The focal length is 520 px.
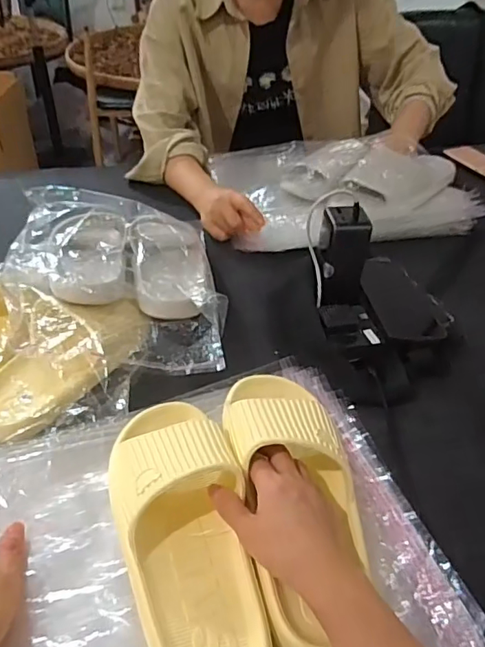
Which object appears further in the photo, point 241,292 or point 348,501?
point 241,292

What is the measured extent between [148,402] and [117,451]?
81 millimetres

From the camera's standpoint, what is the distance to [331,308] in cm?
63.3

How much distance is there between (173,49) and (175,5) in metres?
0.076

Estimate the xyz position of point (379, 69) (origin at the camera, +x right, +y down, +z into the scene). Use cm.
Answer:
(29.0, -53.6, 115.2)

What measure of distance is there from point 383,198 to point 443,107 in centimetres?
32.5

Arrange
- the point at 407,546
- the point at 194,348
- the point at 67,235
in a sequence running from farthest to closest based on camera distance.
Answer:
the point at 67,235, the point at 194,348, the point at 407,546

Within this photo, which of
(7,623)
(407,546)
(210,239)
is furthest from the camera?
(210,239)

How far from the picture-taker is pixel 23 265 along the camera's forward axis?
0.575 metres

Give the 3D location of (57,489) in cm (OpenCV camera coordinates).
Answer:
(-16.9, 15.2, 46.2)

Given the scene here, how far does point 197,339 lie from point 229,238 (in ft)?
0.910

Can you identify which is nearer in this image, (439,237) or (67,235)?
(67,235)

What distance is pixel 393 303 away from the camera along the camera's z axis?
67.3 centimetres

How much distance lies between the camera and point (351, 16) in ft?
3.611

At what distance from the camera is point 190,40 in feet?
3.516

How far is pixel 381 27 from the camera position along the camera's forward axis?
1.130 m

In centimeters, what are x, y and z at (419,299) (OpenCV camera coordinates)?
(22.8, -2.9, 67.5)

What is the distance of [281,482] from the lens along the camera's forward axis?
401mm

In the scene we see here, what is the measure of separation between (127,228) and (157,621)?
501 mm

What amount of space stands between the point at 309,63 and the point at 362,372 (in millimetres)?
832

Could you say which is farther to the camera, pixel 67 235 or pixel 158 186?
pixel 158 186

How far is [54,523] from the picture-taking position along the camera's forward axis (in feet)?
1.452

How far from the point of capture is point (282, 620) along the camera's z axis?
14.53 inches
